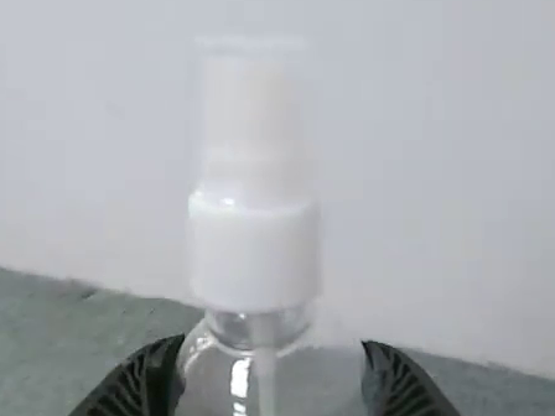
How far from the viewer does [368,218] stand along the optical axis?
1.752 feet

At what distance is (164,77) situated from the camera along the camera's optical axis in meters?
0.536

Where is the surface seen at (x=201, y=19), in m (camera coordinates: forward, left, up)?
(0.505, 0.067, 0.165)

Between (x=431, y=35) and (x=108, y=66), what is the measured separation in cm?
29.8

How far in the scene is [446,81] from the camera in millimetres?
465

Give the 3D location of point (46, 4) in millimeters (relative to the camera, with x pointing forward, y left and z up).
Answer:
(537, 213, 188)

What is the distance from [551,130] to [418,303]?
0.211m

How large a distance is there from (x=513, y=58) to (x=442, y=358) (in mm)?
291

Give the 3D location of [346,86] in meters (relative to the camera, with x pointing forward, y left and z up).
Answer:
(0.489, -0.060, 0.105)

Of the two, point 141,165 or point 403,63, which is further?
point 141,165

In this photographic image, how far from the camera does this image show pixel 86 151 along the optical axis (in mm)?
589

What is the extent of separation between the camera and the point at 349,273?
56.9 cm

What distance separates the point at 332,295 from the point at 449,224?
146 mm

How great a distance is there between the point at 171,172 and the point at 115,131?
0.225 ft

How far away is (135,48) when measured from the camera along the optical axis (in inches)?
20.87

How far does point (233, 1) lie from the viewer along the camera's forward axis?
1.609ft

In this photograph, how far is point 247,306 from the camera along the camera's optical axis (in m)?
0.109

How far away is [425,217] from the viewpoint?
518 millimetres

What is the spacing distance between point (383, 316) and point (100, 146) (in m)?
0.342
